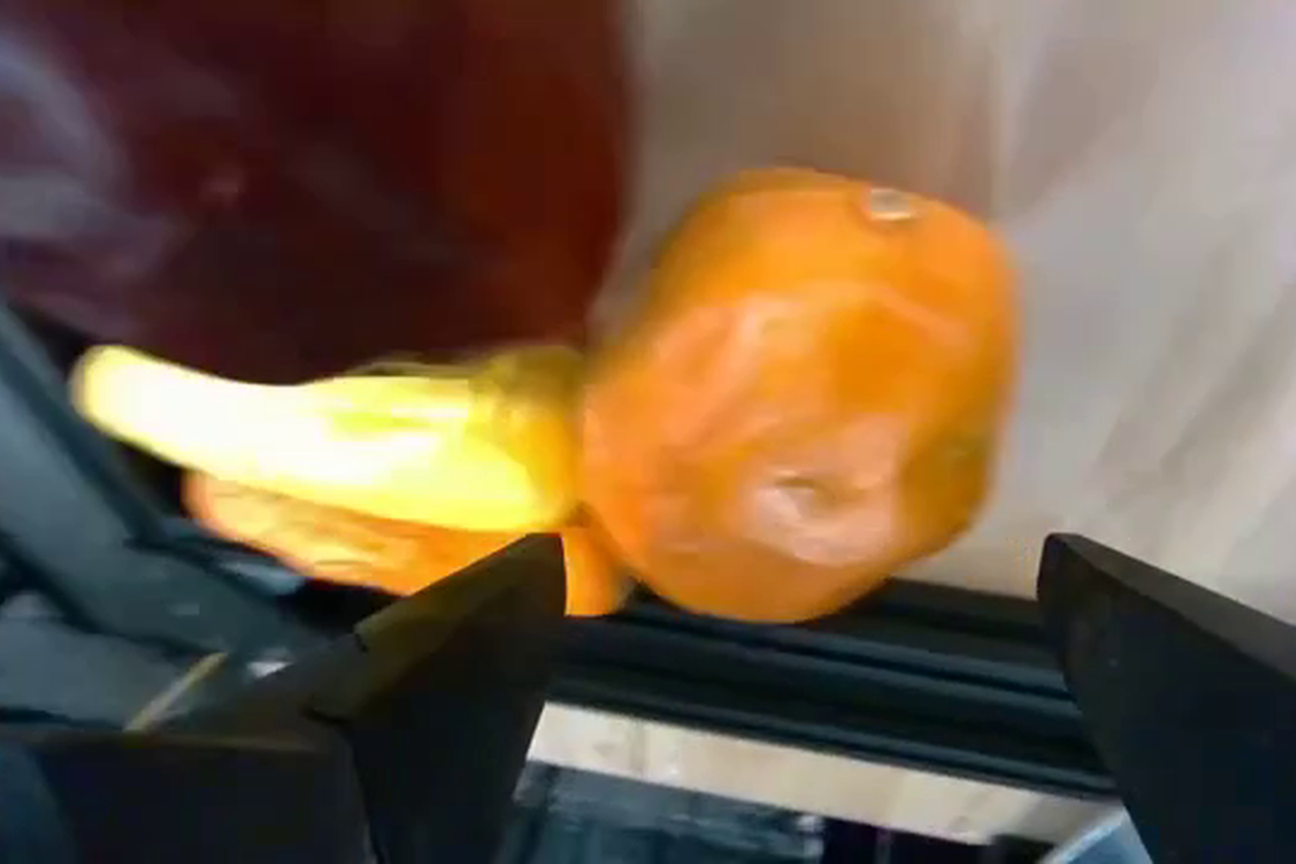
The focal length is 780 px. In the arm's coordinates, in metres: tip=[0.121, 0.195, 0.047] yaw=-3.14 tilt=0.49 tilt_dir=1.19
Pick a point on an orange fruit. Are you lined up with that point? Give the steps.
Orange fruit: at (798, 397)
Going straight down, the gripper lands at: (818, 541)
Error right in the image: about -0.005 m
Error up in the image: about 0.020 m
Image right, in the arm's axes = (cos(yaw), sin(yaw)) = (cos(-3.14), sin(-3.14)) = (-1.000, -0.002)
Image up, in the arm's axes = (-sin(yaw), cos(yaw)) = (0.002, -1.000)
Move = error right * image right + error up * image up = -0.005 * (-1.000, -0.002) + 0.020 * (0.002, -1.000) = (0.005, -0.020) m
Target = tip + move = (0.121, 0.195) + (0.005, -0.020) = (0.126, 0.175) m
Distance to move = sqrt(0.005^2 + (-0.020)^2) = 0.021 m
Lined up (within 0.02 m)? 0.021 >= 0.02, so no
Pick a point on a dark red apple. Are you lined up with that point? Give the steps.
Dark red apple: at (332, 145)
Going straight down, the gripper lands at: (818, 541)
Error right in the image: about -0.049 m
Error up in the image: about 0.059 m
Image right, in the arm's axes = (cos(yaw), sin(yaw)) = (cos(-3.14), sin(-3.14)) = (-1.000, -0.002)
Image up, in the arm's axes = (-sin(yaw), cos(yaw)) = (0.002, -1.000)
Move = error right * image right + error up * image up = -0.049 * (-1.000, -0.002) + 0.059 * (0.002, -1.000) = (0.049, -0.059) m
Target = tip + move = (0.121, 0.195) + (0.049, -0.059) = (0.170, 0.136) m
Distance to move = sqrt(0.049^2 + (-0.059)^2) = 0.077 m
Lined up (within 0.02 m)? 0.077 >= 0.02, so no
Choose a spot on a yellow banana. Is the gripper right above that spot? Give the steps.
Yellow banana: at (332, 433)
Going straight down, the gripper lands at: (818, 541)
Error right in the image: about -0.094 m
Error up in the image: about -0.013 m (measured in the arm's xy plane; from this camera angle, the point appears above the landing spot)
Image right, in the arm's axes = (cos(yaw), sin(yaw)) = (cos(-3.14), sin(-3.14)) = (-1.000, -0.002)
Image up, in the arm's axes = (-sin(yaw), cos(yaw)) = (0.002, -1.000)
Move = error right * image right + error up * image up = -0.094 * (-1.000, -0.002) + (-0.013) * (0.002, -1.000) = (0.094, 0.013) m
Target = tip + move = (0.121, 0.195) + (0.094, 0.013) = (0.215, 0.208) m
Distance to move = sqrt(0.094^2 + 0.013^2) = 0.095 m
Lined up (within 0.02 m)? 0.095 >= 0.02, so no
